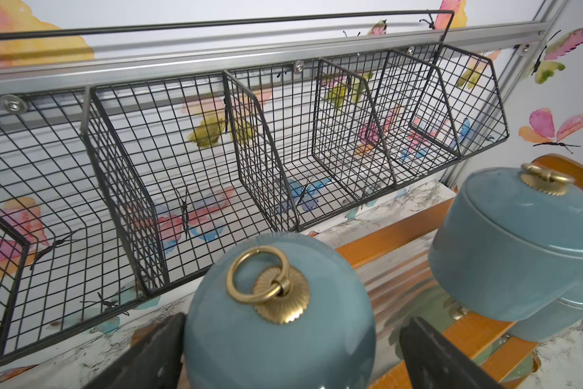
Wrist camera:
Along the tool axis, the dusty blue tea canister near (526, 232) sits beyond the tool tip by 4 centimetres.
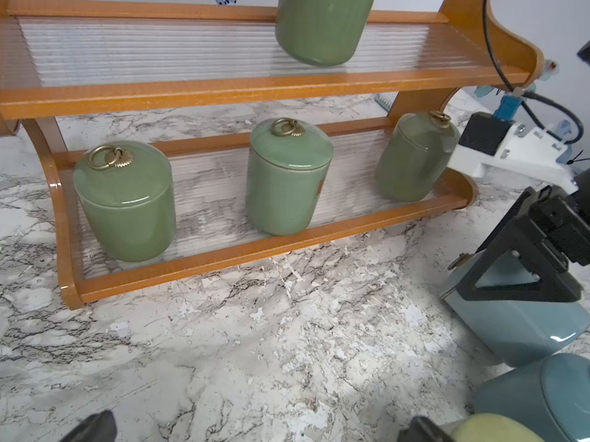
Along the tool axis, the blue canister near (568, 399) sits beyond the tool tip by 8 centimetres.
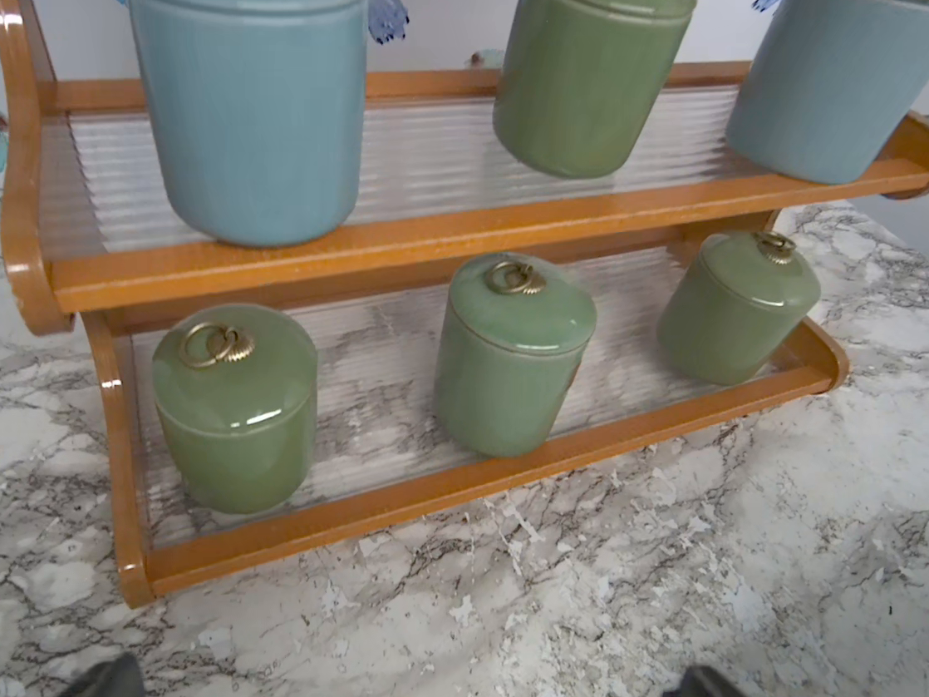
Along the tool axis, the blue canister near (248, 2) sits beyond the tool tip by 12 centimetres.
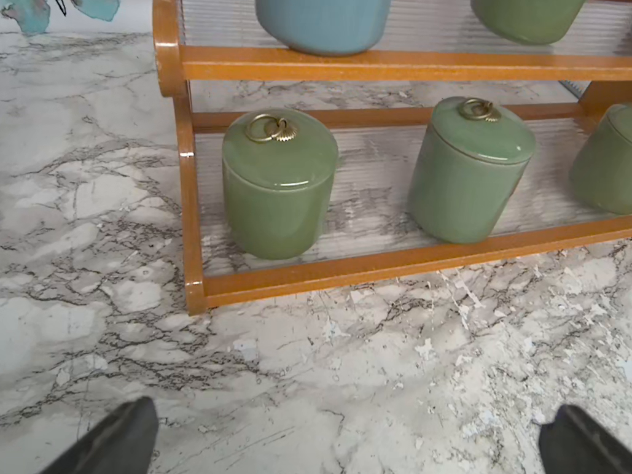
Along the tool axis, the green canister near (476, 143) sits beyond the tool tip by 21 centimetres.
